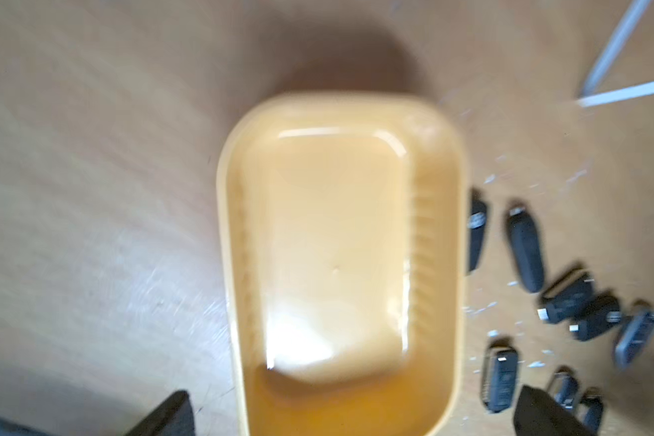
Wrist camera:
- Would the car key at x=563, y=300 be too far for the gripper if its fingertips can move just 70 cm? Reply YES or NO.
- NO
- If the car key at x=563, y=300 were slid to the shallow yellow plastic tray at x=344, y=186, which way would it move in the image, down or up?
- up
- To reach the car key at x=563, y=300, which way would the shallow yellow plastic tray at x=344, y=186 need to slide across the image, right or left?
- right
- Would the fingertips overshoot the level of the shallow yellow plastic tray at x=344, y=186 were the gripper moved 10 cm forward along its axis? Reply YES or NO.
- NO
